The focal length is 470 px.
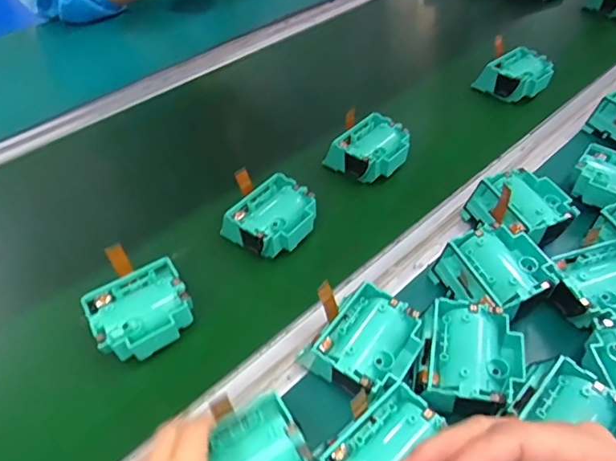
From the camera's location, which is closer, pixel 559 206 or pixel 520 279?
pixel 520 279

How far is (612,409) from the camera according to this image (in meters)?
0.306

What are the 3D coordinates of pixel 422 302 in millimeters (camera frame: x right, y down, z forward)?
(102, 64, 422)

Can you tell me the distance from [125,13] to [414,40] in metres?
0.615

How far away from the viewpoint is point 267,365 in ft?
1.246

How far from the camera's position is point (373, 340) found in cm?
34.5

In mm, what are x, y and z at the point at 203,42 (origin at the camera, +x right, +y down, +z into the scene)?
(-197, -355, 896)

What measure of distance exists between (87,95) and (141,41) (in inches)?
6.42

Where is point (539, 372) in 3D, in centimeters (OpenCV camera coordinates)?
(16.8, 10.3, 33.9)

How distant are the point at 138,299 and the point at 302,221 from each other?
0.154m

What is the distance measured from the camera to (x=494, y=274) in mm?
378

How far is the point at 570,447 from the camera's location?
18.1 cm

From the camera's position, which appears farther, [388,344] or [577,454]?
[388,344]

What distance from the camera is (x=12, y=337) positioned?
3.685 feet

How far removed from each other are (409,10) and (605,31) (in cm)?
42.2

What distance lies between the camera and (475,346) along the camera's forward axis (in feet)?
1.108

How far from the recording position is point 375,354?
34.0 centimetres

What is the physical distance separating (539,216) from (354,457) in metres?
0.263

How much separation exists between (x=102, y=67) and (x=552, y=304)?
34.70 inches

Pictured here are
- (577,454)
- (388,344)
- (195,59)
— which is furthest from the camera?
(195,59)

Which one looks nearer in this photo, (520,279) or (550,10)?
(520,279)

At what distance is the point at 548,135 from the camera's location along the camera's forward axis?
549 millimetres

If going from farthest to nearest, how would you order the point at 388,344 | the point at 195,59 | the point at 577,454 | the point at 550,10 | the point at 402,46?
1. the point at 402,46
2. the point at 550,10
3. the point at 195,59
4. the point at 388,344
5. the point at 577,454
